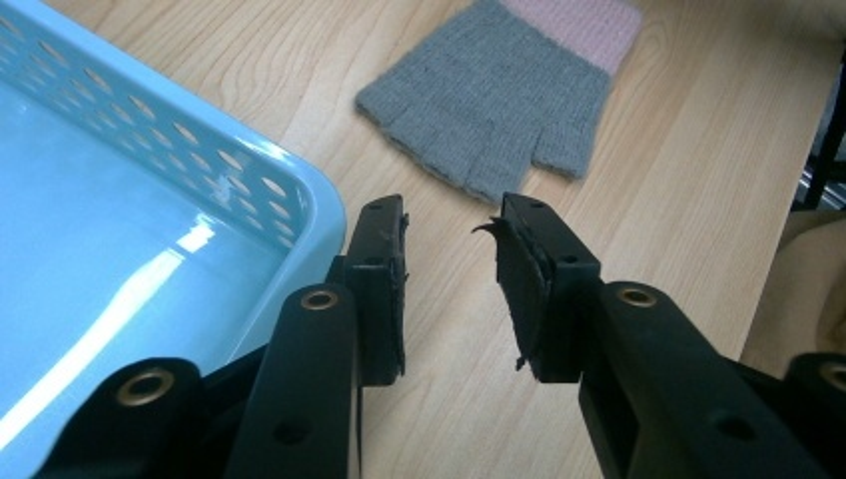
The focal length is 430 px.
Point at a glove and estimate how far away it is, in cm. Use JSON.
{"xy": [485, 102], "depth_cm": 23.0}
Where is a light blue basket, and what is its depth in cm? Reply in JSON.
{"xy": [172, 222], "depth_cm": 18.1}
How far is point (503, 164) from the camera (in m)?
0.217
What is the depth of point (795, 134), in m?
0.266
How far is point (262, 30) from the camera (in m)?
0.220
